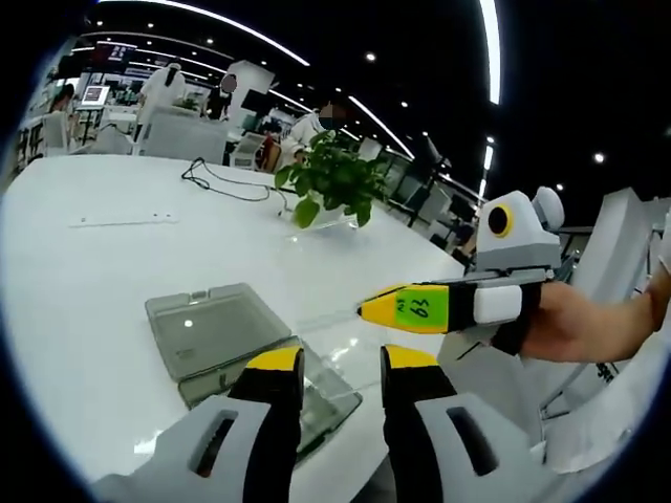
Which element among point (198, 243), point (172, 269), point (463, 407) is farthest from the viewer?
point (198, 243)

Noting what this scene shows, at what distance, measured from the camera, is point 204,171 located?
774mm

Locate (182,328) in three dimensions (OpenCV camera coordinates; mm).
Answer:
(-181, 90, 195)

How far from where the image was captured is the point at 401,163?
16.787 feet

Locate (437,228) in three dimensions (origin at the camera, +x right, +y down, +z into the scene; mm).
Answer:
(2371, -529, 5015)

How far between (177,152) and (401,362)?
3.919 ft

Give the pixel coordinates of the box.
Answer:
(252, 351)

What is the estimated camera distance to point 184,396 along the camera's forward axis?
0.396 feet

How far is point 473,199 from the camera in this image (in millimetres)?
4757

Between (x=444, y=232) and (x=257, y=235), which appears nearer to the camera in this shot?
(x=257, y=235)

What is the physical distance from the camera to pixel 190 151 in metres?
0.840

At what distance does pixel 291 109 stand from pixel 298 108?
160 millimetres

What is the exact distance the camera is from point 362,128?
16.610 feet

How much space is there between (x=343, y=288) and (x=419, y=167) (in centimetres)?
189.9

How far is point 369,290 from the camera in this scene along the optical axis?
0.539m

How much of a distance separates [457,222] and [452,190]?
0.879 meters

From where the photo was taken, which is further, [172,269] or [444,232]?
[444,232]

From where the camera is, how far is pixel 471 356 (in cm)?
31.6
